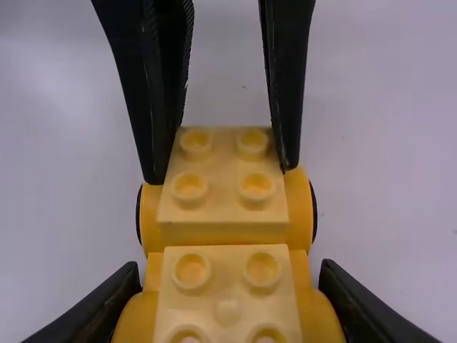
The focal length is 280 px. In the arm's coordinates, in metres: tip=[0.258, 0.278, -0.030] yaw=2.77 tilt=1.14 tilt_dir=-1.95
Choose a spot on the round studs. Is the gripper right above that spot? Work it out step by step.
Round studs: pixel (256, 186)
Going straight down, the gripper lands at: (231, 277)
Gap right in the image ≈ 0.007 m
Gap up in the image ≈ 0.013 m
Image right, in the arm's axes = (cos(yaw), sin(yaw)) = (cos(2.77), sin(2.77)) = (-0.932, 0.363)
Image up, in the arm's axes = (-sin(yaw), cos(yaw)) = (-0.363, -0.932)
Move = gap right × image right + gap up × image up = 0.007 × (-0.932, 0.363) + 0.013 × (-0.363, -0.932) = (-0.011, -0.010) m
Target = tip + move = (0.258, 0.278) + (-0.011, -0.010) = (0.247, 0.268) m
Length of the move = √((-0.011)² + (-0.010)²) = 0.015 m
Lined up (within 0.02 m)? 0.015 < 0.02, so yes
